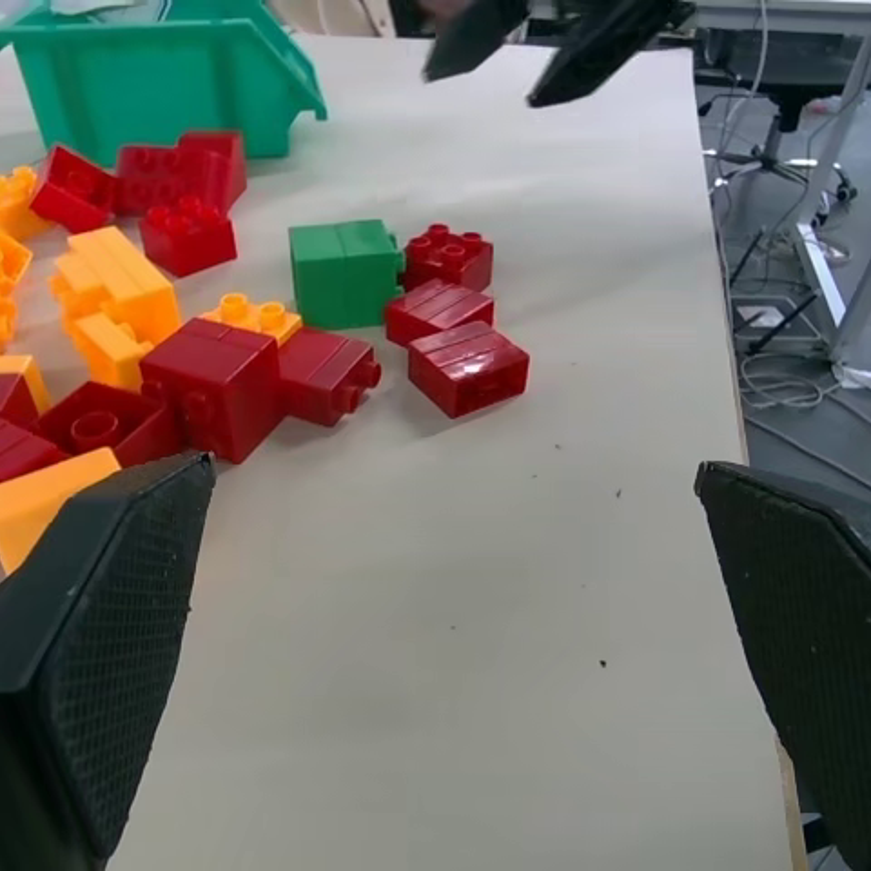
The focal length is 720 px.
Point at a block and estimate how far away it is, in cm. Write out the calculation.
Position in the image: (347, 273)
Edge pixels: (293, 279), (402, 270)
Span in the image = sqrt((402 - 293)**2 + (279 - 270)**2) = 109 px
Real span ~ 4.1 cm
Distance from the camera = focal length * real span / span in the image = 720 * 4.1 / 109 = 27.1 cm
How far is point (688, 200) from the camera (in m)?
0.38
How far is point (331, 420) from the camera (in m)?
0.23
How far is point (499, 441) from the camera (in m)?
0.23
